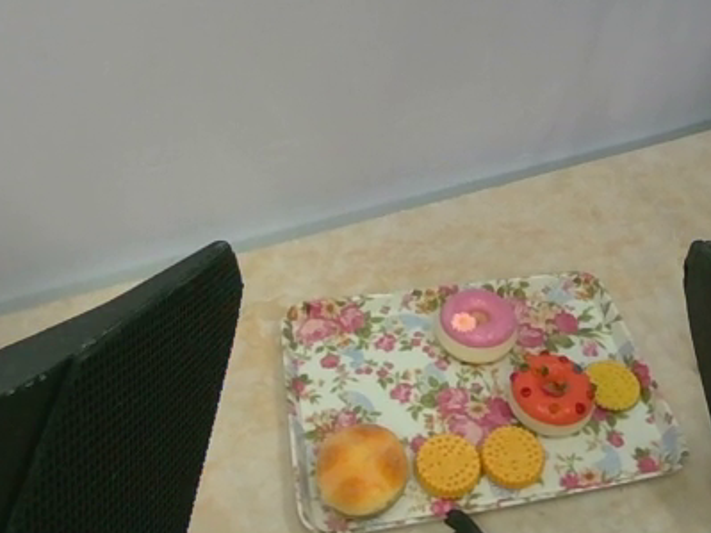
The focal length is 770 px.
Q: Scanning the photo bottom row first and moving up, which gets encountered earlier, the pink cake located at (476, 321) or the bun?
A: The bun.
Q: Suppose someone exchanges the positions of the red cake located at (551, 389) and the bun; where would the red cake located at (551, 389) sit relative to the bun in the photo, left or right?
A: Left.
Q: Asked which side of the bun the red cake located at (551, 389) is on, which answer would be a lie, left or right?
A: Left.
